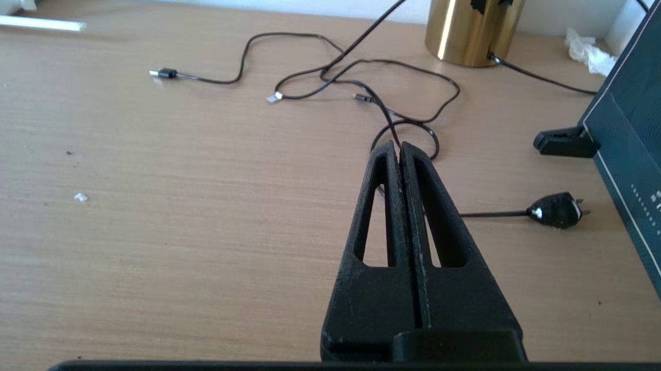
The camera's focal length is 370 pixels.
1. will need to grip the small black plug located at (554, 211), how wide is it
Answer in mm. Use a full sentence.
In reality, the small black plug located at (554, 211) is 32 millimetres wide.
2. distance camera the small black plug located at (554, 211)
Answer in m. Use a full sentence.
In camera coordinates, the small black plug located at (554, 211) has a depth of 0.337 metres.
